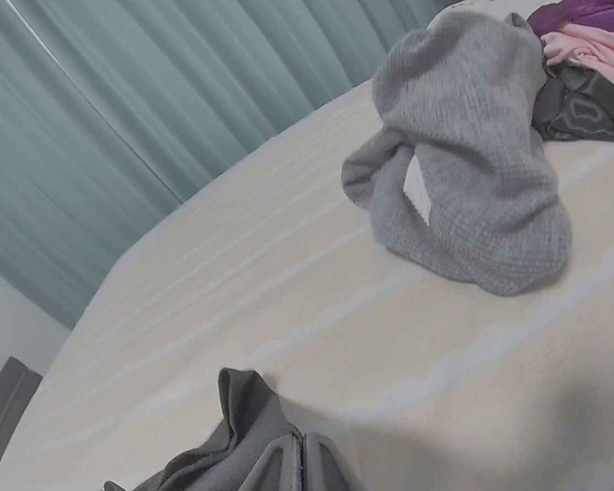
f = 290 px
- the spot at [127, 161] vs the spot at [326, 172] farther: the spot at [127, 161]
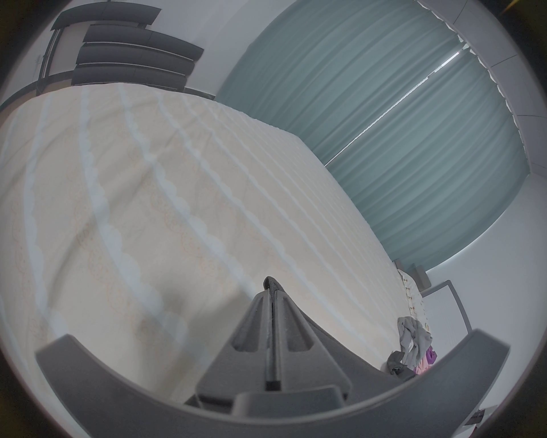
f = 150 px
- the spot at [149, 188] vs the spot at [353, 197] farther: the spot at [353, 197]
